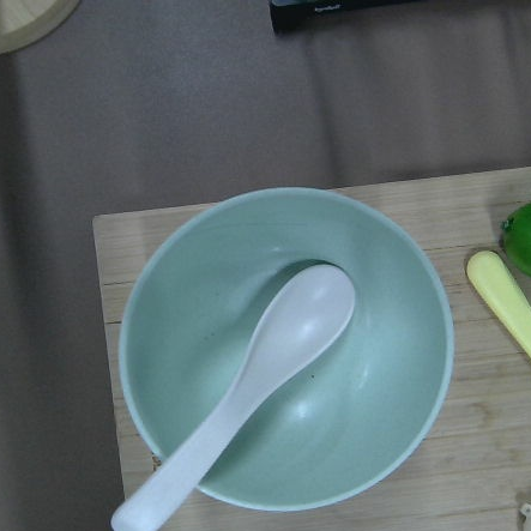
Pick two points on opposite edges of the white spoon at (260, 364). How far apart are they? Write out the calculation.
Actual size ~ 14.7 cm
Edges: (112, 524), (345, 275)
Size in pixels = sqrt((345 - 112)**2 + (524 - 275)**2) = 341 px
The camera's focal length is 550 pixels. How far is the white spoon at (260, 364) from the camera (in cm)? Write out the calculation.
Distance from the camera = focal length * actual size / size in pixels = 550 * 14.7 / 341 = 23.7 cm
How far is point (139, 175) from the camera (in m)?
0.338
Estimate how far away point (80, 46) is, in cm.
33.7
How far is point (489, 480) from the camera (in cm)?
33.3
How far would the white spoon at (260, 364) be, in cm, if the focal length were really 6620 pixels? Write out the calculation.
Distance from the camera = focal length * actual size / size in pixels = 6620 * 14.7 / 341 = 285.4 cm
